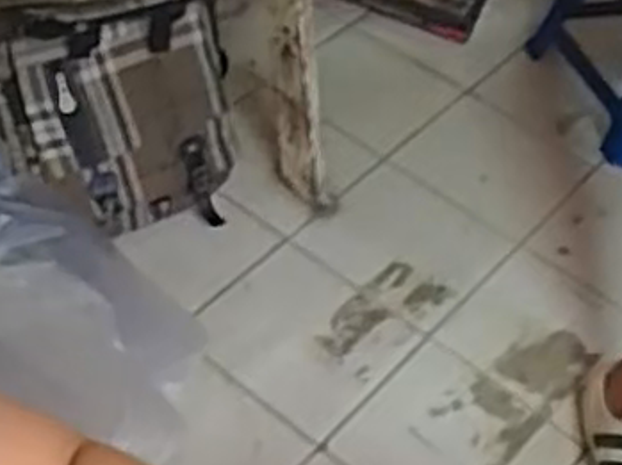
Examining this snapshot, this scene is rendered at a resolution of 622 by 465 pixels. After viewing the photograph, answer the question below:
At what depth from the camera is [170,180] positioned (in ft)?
4.169

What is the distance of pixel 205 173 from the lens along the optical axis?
129.0cm

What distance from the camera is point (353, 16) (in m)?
1.593

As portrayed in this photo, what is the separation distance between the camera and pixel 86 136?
3.947 feet

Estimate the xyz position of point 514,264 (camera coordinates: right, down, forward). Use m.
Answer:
(0.227, 0.035, 1.388)

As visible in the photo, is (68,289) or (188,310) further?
(188,310)

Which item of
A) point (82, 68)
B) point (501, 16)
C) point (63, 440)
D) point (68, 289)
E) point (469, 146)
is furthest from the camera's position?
point (501, 16)

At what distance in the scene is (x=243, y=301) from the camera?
125.2 centimetres

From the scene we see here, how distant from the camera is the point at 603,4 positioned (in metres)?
1.637

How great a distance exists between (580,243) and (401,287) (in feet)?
0.769

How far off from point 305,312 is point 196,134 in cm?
22.2

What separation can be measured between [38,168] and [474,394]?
1.641 feet

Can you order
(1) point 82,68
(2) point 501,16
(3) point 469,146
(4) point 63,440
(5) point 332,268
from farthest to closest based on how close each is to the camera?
(2) point 501,16 > (3) point 469,146 > (5) point 332,268 > (1) point 82,68 > (4) point 63,440

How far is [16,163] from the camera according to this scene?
1.175 m

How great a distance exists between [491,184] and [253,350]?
0.399 metres

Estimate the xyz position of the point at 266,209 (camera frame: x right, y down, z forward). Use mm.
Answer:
(-50, -26, 1340)

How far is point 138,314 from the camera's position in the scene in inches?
46.17

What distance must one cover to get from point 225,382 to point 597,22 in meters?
0.754

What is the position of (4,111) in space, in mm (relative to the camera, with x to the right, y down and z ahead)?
(-304, -120, 1162)

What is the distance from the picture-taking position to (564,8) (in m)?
1.633

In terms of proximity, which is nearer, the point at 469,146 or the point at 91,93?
the point at 91,93

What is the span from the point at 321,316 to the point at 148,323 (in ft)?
0.646

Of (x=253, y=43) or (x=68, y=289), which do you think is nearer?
(x=68, y=289)
